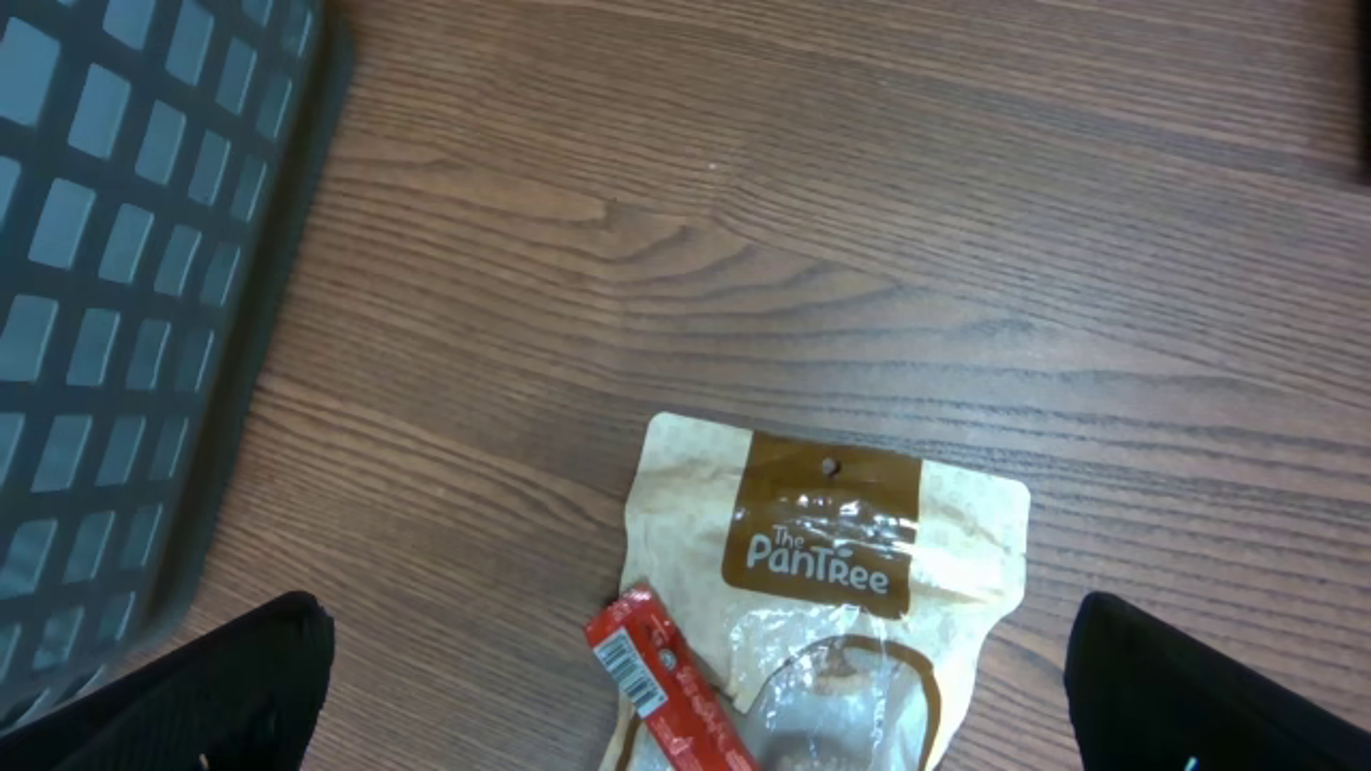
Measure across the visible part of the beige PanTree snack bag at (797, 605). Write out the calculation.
Physical span ≈ 14.6 cm
Edges: (623, 576), (984, 638)
Apparent span = √((984 - 623)² + (638 - 576)²) = 366 px
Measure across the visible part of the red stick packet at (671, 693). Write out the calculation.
Physical span ≈ 2.9 cm
Edges: (639, 715), (702, 674)
Apparent span = √((702 - 639)² + (715 - 674)²) = 75 px
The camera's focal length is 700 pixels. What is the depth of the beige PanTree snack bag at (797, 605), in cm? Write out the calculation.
Distance from the camera = focal length · physical span / apparent span = 700 · 14.6 / 366 = 27.9 cm
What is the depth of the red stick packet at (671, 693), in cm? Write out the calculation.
Distance from the camera = focal length · physical span / apparent span = 700 · 2.9 / 75 = 27.1 cm
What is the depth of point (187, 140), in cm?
24.6
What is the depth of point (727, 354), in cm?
30.0
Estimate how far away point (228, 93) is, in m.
0.258
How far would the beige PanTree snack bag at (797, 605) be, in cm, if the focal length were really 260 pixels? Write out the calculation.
Distance from the camera = focal length · physical span / apparent span = 260 · 14.6 / 366 = 10.4 cm
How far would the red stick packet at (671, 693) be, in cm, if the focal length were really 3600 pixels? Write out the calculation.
Distance from the camera = focal length · physical span / apparent span = 3600 · 2.9 / 75 = 139.2 cm
